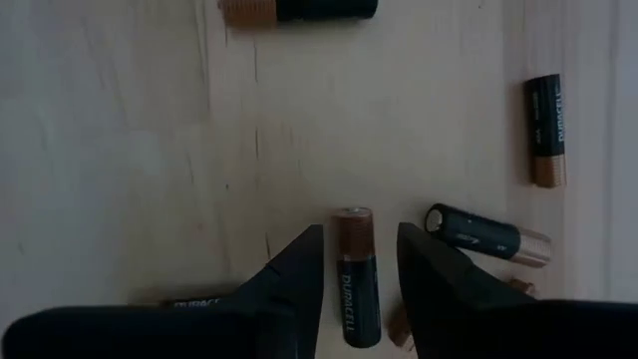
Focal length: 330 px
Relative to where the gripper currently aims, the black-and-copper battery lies 0.1 cm right and 1.7 cm down.
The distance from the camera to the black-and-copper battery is 11.0 cm.
